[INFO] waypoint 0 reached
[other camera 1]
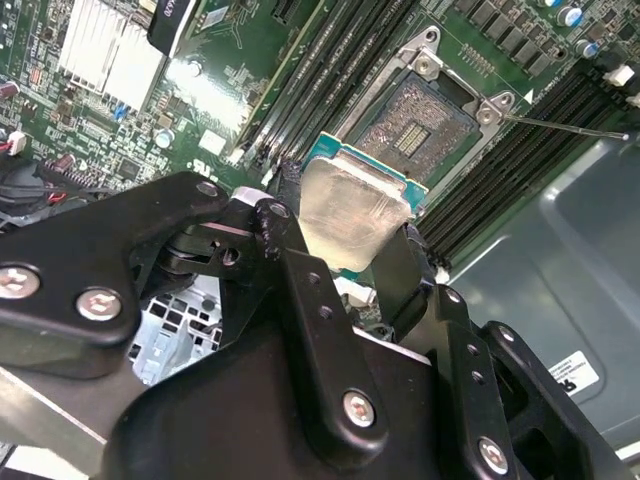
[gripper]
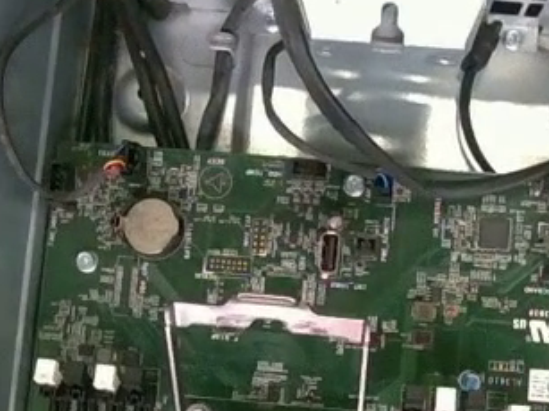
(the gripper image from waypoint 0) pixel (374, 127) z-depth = 27.7 centimeters
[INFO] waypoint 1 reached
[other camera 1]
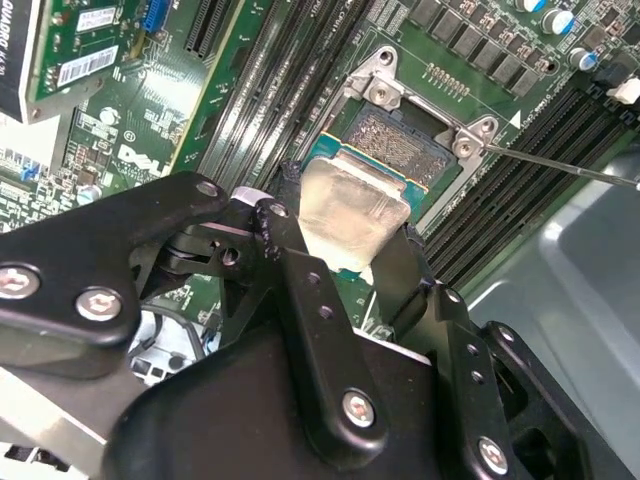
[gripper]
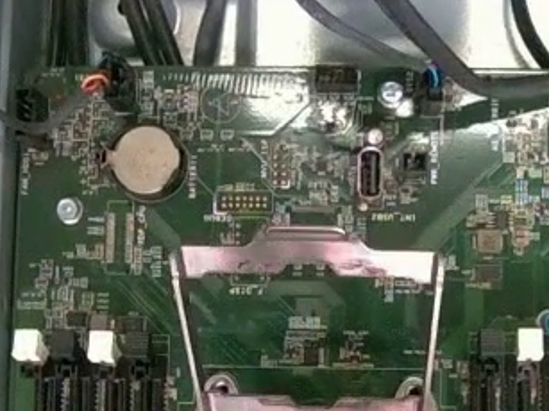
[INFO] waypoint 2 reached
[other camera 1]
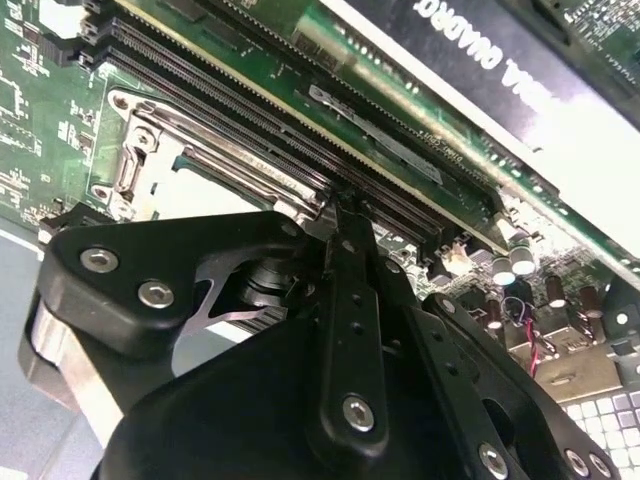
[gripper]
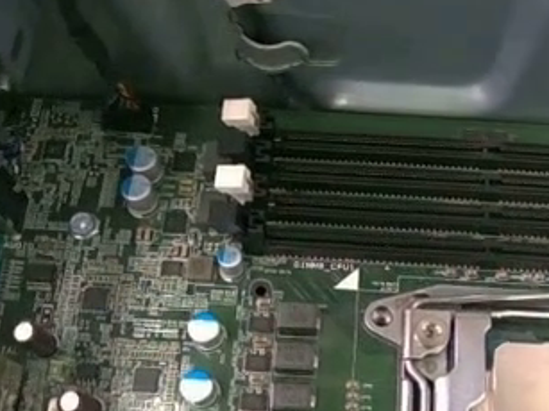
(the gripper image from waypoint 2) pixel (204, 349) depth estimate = 18.1 centimeters
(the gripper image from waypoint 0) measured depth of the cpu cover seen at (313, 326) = 24.5 centimeters
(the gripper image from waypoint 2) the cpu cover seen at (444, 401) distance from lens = 16.6 centimeters
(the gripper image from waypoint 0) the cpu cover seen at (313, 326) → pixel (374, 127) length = 8.2 centimeters
